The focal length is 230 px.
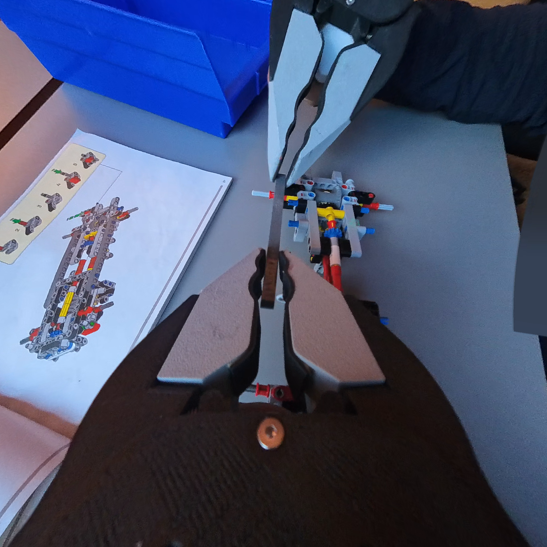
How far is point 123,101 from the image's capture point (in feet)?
0.958

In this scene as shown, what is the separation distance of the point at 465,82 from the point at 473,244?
0.182 m

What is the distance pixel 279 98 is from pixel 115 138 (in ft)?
0.746

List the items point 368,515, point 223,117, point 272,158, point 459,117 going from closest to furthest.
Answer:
point 368,515 < point 272,158 < point 223,117 < point 459,117

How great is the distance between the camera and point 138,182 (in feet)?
0.815

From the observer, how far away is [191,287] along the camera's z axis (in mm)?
211

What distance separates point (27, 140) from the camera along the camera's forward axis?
270 mm

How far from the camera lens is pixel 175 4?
1.120 feet

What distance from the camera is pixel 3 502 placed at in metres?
0.124

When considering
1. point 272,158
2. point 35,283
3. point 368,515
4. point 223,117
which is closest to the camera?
point 368,515

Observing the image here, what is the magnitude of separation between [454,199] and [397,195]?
0.062 meters

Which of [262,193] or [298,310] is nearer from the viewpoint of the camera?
[298,310]

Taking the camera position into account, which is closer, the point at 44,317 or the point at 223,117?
the point at 44,317

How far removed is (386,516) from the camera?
0.130 feet

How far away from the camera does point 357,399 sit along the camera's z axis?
0.060 meters

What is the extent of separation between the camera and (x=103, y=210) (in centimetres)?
23.4

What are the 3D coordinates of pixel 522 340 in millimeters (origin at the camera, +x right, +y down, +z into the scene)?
(215, 58, 199)

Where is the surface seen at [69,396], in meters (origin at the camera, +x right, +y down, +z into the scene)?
(-0.153, 0.093, 0.173)

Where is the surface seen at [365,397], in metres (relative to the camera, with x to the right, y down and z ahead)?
(0.024, 0.033, 0.060)

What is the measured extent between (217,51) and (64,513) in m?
0.479

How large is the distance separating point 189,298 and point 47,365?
7.04 inches

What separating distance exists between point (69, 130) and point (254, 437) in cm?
39.2

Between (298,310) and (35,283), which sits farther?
(35,283)
